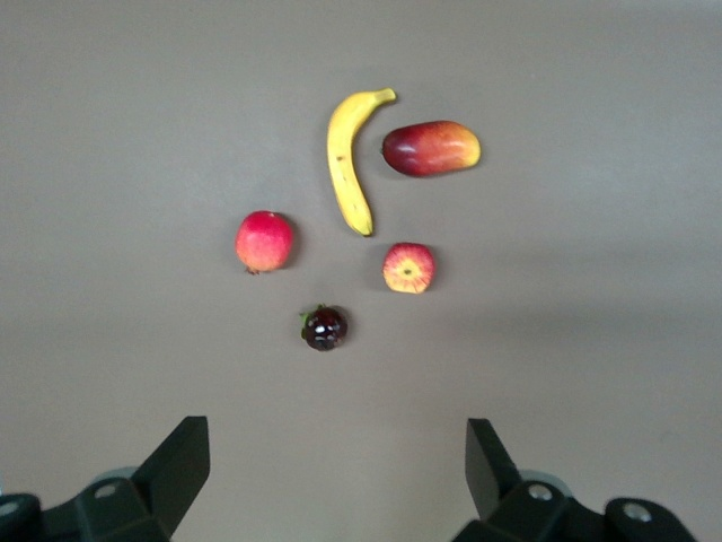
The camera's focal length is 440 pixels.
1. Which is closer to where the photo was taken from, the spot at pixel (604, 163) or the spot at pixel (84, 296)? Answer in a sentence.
The spot at pixel (604, 163) sits closer.
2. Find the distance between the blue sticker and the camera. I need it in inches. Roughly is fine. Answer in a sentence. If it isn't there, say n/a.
n/a
